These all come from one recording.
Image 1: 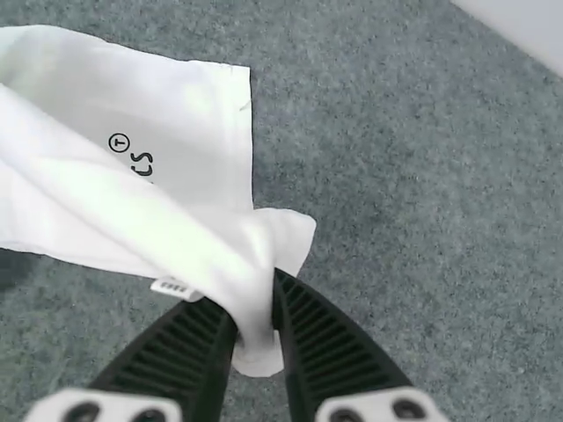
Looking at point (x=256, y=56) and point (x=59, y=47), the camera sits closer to point (x=59, y=47).
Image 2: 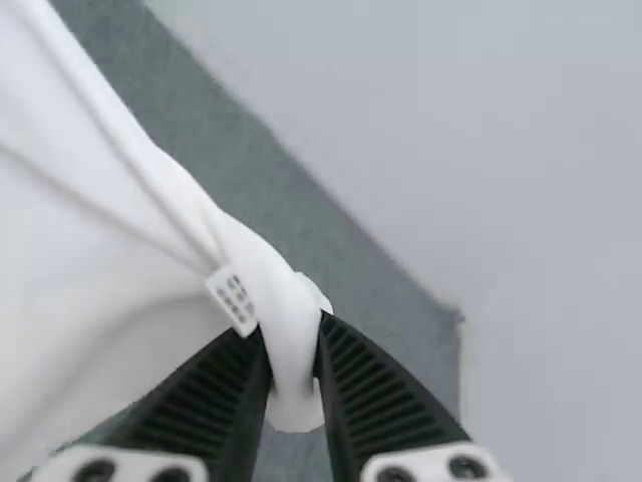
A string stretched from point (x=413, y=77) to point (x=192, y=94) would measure 8 inches.
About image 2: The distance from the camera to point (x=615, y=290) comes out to 21 inches.
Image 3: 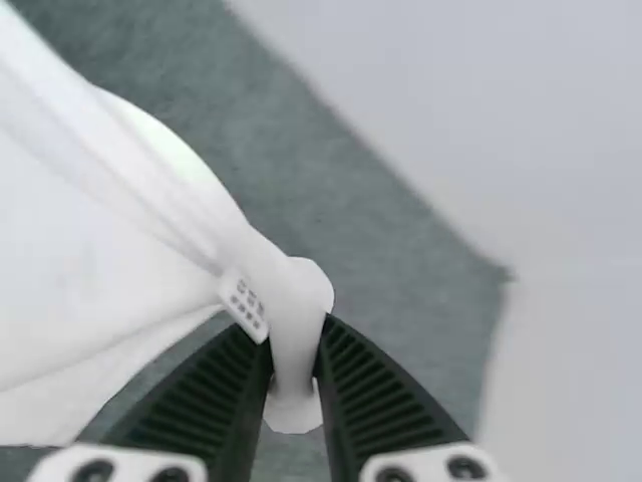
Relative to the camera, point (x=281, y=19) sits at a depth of 16 inches.
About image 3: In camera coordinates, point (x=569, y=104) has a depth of 15 inches.
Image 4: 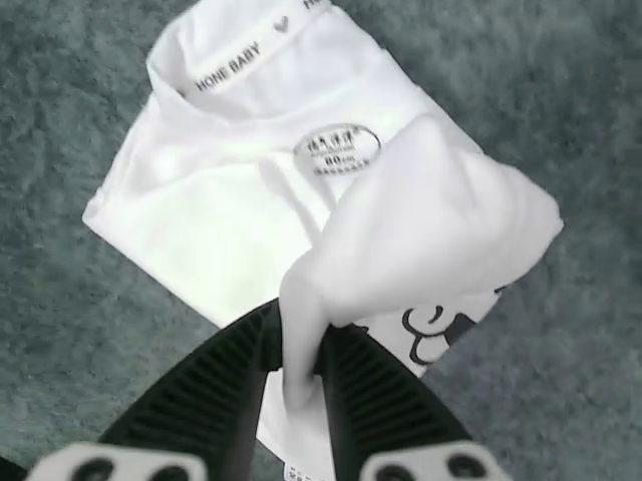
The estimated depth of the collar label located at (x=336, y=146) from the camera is 7 inches.
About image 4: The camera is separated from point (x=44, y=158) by 7 inches.
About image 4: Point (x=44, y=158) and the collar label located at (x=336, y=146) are 5 inches apart.
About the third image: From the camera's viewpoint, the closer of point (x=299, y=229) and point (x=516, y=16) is point (x=516, y=16).
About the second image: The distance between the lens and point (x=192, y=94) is 16 inches.
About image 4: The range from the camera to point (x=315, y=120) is 6 inches.
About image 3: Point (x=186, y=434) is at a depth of 3 inches.
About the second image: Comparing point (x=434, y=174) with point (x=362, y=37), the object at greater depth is point (x=434, y=174).
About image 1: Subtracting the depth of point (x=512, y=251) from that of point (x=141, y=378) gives -10 inches.
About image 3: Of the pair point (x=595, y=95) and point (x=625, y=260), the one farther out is point (x=625, y=260).
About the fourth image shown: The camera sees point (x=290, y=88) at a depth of 6 inches.
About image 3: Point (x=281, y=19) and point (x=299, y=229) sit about 8 inches from each other.
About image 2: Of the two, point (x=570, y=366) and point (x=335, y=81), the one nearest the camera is point (x=335, y=81).
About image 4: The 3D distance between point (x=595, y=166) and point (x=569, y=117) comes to 1 inch.
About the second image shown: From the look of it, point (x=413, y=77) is 17 inches from the camera.
